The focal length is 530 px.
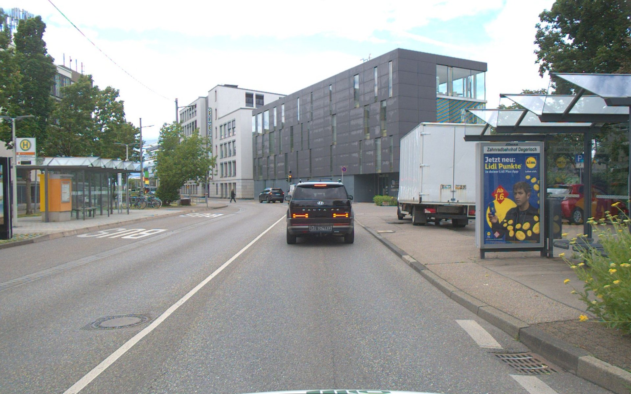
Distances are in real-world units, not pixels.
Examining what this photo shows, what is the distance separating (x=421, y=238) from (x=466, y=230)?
149 inches

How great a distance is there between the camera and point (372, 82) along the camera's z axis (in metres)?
50.9

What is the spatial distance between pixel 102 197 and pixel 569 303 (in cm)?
2669

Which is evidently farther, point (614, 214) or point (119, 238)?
point (119, 238)

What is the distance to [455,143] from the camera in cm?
1780

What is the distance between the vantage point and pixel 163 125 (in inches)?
1819

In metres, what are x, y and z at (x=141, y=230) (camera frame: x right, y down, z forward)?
(-7.15, 1.41, 21.18)

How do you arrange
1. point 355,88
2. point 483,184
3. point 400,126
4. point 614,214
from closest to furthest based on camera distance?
1. point 614,214
2. point 483,184
3. point 400,126
4. point 355,88

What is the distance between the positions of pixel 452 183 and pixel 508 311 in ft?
38.7

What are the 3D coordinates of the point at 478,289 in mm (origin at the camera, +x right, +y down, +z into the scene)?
(2269, 1311, 7652)

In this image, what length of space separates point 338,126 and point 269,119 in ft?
70.0

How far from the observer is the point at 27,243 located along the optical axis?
614 inches

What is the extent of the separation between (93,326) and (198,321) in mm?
1242

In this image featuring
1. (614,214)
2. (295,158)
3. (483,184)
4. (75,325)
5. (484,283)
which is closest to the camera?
(614,214)

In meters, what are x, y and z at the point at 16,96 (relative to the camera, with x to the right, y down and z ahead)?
(-19.58, -6.00, 34.13)

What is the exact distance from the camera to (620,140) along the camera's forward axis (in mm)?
28495

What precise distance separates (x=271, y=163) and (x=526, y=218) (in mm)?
66657

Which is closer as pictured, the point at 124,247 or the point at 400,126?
the point at 124,247

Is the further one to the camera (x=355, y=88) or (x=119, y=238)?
(x=355, y=88)

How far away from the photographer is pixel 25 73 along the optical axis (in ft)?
111

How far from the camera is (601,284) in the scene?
203 inches

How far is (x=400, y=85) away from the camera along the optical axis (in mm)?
47039

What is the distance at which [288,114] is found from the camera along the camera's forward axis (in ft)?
231
